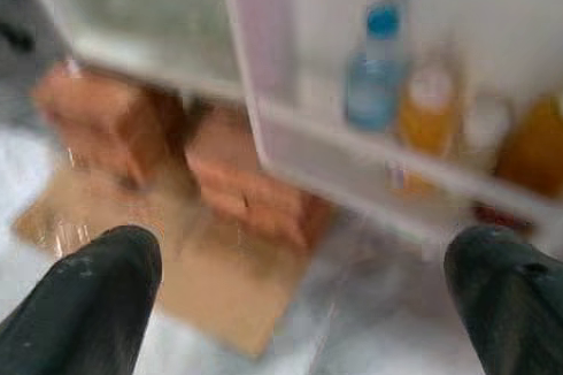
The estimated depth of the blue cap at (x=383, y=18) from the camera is 415 mm.
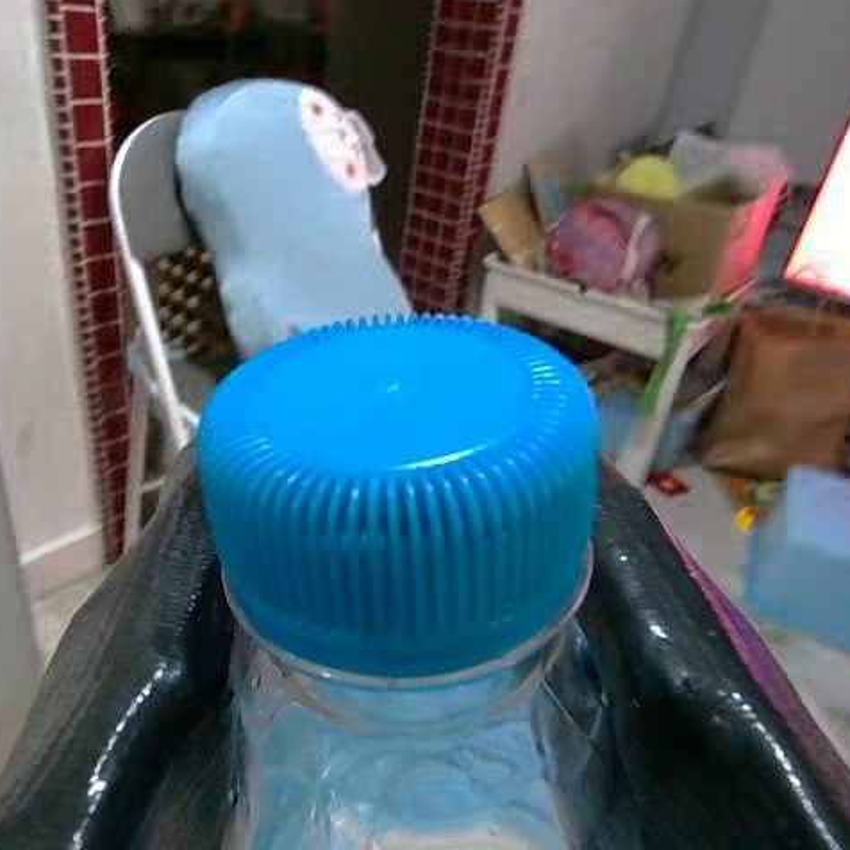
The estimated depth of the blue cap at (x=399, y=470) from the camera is 56 mm.
